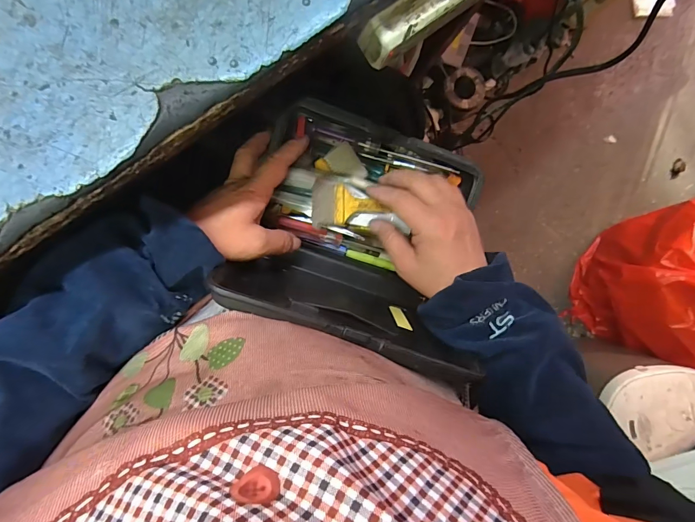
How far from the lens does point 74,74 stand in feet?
0.719

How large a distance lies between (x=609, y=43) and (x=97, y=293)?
137.9cm

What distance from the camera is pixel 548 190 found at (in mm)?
1115

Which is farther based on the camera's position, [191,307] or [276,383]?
[191,307]

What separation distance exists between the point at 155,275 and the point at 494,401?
30.0cm

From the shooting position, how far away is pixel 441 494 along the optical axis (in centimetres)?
14.8

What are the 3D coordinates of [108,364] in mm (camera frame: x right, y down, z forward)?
(-173, 75, 280)

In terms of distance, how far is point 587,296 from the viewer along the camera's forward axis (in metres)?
1.094

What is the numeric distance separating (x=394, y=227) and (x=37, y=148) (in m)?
0.288

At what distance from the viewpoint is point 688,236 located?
33.00 inches

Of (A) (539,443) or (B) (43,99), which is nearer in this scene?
(B) (43,99)

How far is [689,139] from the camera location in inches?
45.73

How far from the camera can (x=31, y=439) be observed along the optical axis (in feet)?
0.814

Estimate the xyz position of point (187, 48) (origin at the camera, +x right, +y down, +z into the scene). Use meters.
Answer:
(-0.094, -0.124, 0.225)

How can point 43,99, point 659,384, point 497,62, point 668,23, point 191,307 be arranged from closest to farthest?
point 43,99 < point 191,307 < point 659,384 < point 497,62 < point 668,23

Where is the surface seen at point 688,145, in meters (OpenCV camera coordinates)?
(1.026, -0.347, 1.162)

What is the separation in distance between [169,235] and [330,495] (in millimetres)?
234

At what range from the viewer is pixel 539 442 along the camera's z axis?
33.5 cm

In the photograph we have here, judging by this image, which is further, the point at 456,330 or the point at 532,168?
the point at 532,168

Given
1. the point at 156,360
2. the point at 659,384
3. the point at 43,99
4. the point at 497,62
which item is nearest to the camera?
the point at 43,99

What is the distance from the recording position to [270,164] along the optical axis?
0.365 m

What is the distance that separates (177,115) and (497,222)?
986mm

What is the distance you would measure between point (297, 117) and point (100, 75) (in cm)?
22.8
